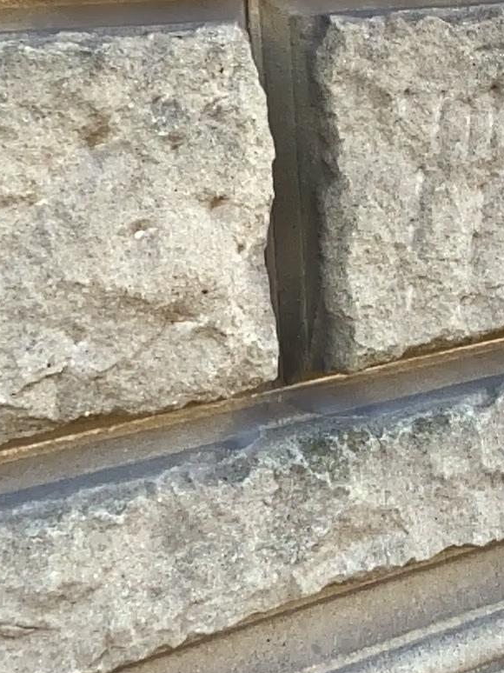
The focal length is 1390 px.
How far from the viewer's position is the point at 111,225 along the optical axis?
1.47m

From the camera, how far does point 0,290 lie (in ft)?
4.68

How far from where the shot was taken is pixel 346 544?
1.72 m

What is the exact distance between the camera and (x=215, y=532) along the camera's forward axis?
161cm

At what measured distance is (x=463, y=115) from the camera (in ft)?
5.60

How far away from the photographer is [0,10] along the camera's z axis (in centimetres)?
144

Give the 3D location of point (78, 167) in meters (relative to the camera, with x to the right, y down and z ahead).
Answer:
(-0.18, -0.18, 1.44)

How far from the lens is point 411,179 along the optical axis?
1.68 meters

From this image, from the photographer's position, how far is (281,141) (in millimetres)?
1594

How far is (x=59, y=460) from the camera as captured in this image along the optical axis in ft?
5.16
